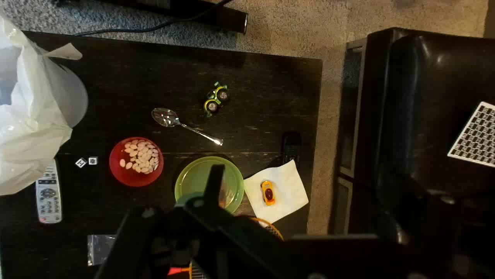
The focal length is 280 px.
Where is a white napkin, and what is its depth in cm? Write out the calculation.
Pixel: (289, 192)
Edge pixels: (250, 204), (301, 181)
Size in the image = √((301 - 250)² + (204 - 181)²) = 56 px
True size ≈ 16.1 cm
Distance = focal length × true size / size in the image = 280 × 16.1 / 56 = 80.5 cm
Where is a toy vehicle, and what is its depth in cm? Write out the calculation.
Pixel: (267, 189)
Edge pixels: (265, 180), (270, 205)
Size in the image = √((270 - 265)² + (205 - 180)²) = 25 px
True size ≈ 7.3 cm
Distance = focal length × true size / size in the image = 280 × 7.3 / 25 = 81.8 cm
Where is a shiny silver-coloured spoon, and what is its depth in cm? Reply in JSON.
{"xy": [164, 115], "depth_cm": 70.5}
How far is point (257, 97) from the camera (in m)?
0.76
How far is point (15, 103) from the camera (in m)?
0.34
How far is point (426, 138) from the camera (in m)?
0.92
